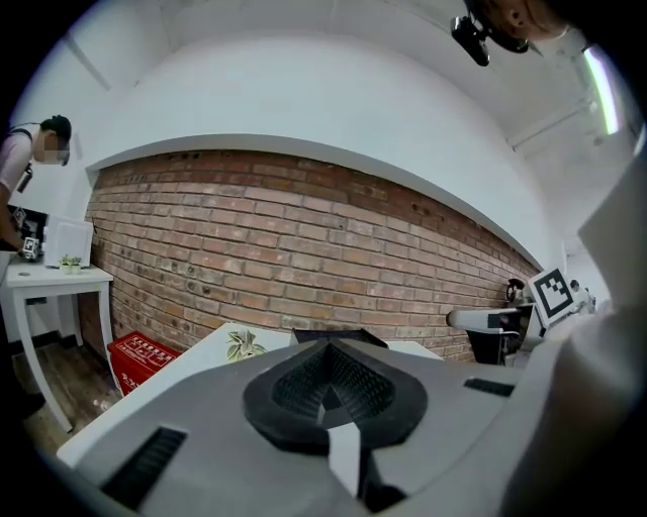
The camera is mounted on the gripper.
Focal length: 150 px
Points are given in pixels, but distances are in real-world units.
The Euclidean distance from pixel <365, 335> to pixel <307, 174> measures 64.6 cm.
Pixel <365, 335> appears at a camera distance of 45.0 cm.
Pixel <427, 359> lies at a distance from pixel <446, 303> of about 82.6 cm.
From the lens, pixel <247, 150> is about 54.8 cm away.
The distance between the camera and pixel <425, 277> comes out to 62.9 cm.
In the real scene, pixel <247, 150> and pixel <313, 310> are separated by 74.0 cm, point to point.
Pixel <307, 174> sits 58.0 cm from the camera.
